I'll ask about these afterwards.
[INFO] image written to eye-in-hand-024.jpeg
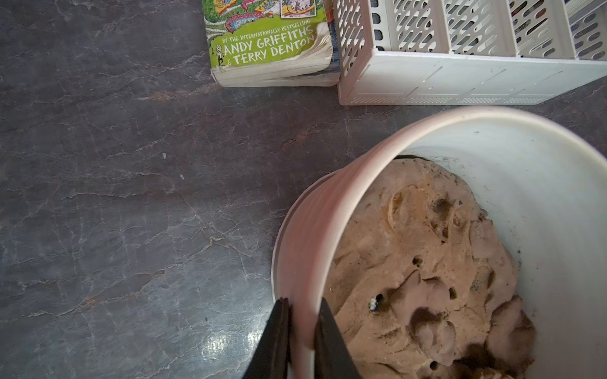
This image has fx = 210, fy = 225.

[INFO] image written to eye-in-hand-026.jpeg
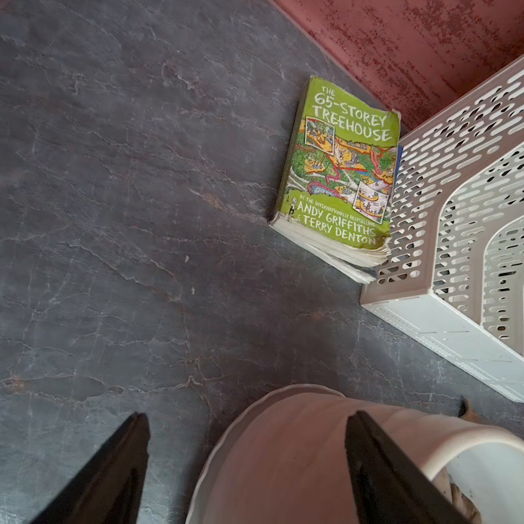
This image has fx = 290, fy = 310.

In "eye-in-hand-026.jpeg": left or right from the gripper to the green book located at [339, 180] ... Right.
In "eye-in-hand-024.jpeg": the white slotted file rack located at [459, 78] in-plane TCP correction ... 18.1 cm right, then 8.3 cm up.
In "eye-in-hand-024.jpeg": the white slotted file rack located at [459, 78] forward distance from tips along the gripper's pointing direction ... 20.7 cm.
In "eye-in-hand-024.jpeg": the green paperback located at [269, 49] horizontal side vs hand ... Left.
